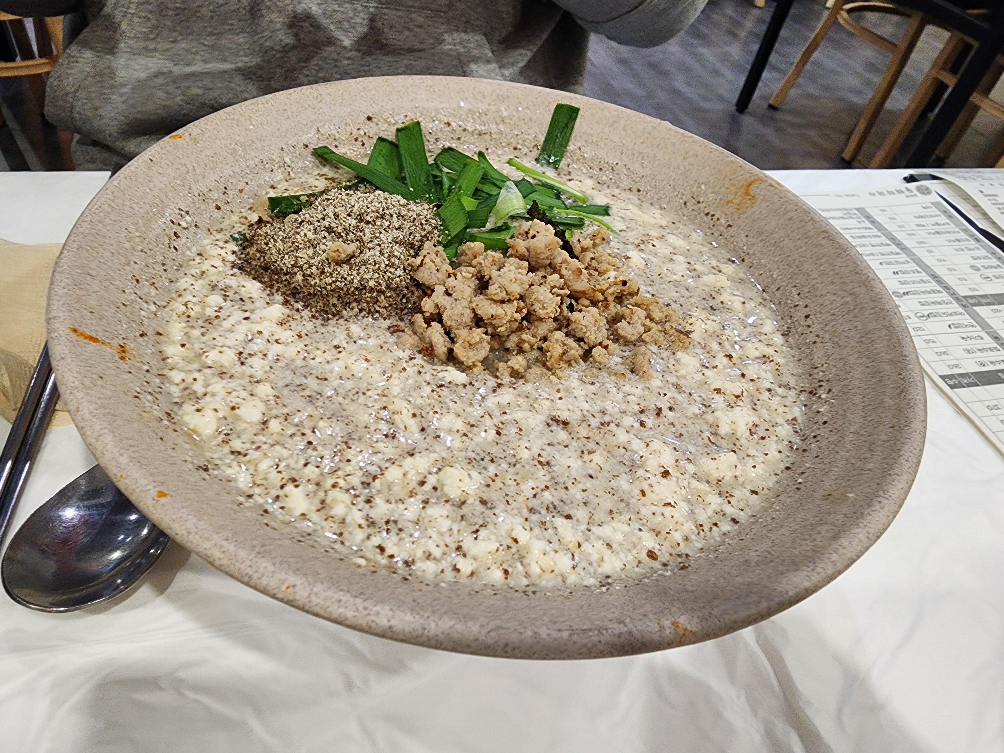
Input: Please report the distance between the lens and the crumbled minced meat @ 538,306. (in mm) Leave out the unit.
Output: 254
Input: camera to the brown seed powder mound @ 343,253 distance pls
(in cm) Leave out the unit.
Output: 25.7
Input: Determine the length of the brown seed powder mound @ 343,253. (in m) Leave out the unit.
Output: 0.065
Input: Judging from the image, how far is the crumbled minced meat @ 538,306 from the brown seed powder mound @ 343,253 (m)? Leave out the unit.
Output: 0.063
